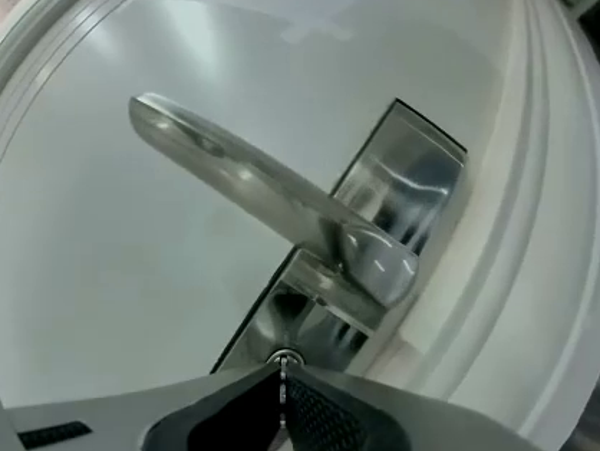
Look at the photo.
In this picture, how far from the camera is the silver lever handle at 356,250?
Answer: About 6.5 centimetres.
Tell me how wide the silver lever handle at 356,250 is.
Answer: About 1.9 centimetres.
